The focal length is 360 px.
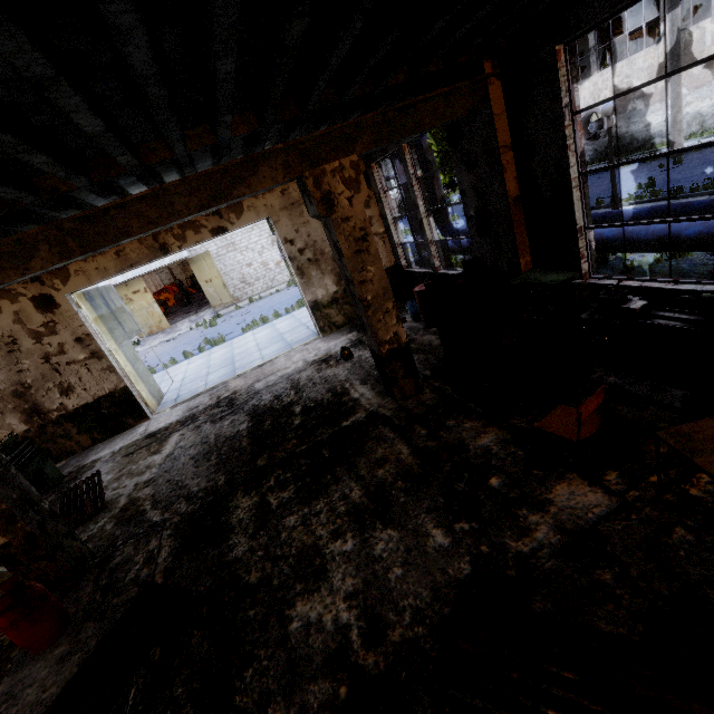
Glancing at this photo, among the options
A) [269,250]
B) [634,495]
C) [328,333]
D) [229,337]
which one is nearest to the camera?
[634,495]

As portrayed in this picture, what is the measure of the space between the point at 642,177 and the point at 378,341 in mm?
18190

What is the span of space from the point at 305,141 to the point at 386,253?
7008 mm

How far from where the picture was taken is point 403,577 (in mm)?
3508

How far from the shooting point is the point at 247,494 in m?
5.57

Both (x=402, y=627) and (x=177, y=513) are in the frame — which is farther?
(x=177, y=513)

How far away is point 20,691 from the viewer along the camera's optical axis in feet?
12.8

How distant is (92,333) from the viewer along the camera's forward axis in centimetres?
939

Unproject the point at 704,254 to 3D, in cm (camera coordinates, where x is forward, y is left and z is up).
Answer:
(749, -729, 214)

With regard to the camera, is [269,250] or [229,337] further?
[269,250]

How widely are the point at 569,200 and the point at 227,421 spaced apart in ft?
25.9

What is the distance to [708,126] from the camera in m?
19.5

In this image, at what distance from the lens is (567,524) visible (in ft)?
11.1

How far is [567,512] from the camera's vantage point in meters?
3.50

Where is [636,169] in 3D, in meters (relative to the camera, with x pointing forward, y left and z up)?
(18.67, -14.62, 9.83)

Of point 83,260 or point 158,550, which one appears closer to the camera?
point 158,550

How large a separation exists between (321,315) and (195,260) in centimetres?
1873

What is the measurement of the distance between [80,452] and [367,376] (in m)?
8.53

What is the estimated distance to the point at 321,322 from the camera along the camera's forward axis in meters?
11.4

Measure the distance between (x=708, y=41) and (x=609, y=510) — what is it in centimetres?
2763

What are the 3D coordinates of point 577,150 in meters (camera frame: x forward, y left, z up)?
(4.98, -3.07, 2.89)

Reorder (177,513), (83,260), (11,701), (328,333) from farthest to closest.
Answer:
(328,333) > (83,260) > (177,513) > (11,701)

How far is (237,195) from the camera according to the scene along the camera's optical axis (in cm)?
476
